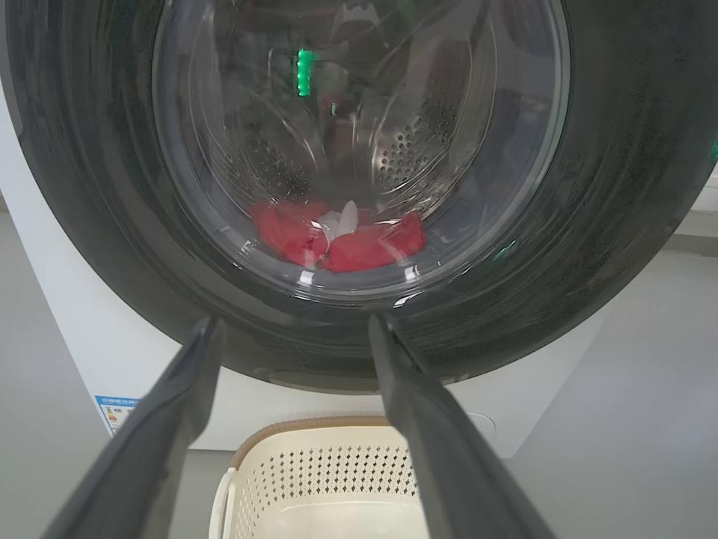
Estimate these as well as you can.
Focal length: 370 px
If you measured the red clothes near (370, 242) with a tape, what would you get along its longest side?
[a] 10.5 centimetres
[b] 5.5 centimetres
[a] 10.5 centimetres
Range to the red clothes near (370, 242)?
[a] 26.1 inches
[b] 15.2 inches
[b] 15.2 inches
